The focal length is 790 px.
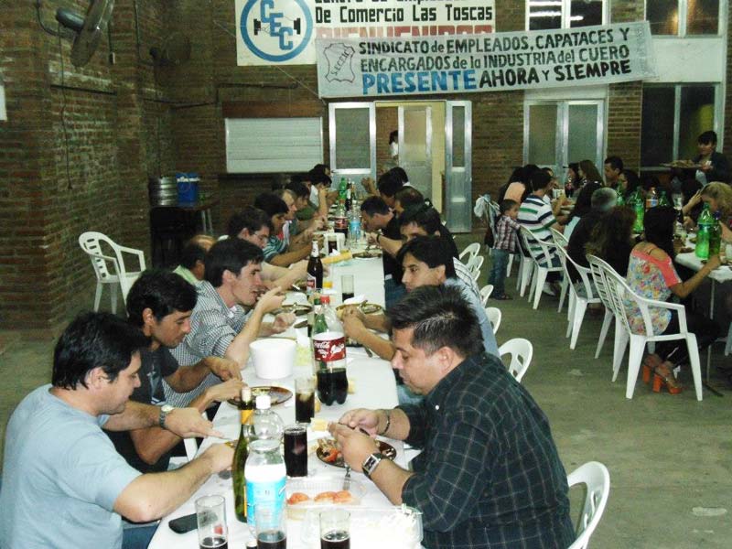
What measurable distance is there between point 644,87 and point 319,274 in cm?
972

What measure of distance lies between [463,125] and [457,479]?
1121 cm

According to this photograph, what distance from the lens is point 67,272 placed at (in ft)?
24.5

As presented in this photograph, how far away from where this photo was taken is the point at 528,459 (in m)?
2.09

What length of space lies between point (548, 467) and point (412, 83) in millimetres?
10717

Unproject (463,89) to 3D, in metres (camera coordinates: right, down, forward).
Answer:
(1.51, -2.86, 12.20)

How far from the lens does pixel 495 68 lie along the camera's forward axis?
1216 cm

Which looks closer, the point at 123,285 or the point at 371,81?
the point at 123,285

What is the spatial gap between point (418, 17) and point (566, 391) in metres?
8.33

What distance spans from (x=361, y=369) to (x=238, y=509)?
1355 mm

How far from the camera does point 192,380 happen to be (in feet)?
11.0

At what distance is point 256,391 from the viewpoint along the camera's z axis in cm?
304

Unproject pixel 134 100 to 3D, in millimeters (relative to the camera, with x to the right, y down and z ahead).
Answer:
(-2796, -2110, 9555)

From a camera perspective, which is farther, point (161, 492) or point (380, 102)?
point (380, 102)

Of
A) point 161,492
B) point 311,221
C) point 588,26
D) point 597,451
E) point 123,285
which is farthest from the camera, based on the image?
point 588,26

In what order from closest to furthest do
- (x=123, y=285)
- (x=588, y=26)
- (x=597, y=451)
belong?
(x=597, y=451)
(x=123, y=285)
(x=588, y=26)

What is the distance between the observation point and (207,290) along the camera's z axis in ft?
12.1

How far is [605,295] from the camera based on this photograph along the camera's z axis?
6.01 meters

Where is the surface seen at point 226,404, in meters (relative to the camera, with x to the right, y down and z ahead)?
(-0.54, 0.50, 3.03)

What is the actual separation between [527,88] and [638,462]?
886 cm

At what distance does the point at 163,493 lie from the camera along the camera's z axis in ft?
6.68

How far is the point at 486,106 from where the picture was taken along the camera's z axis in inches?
499
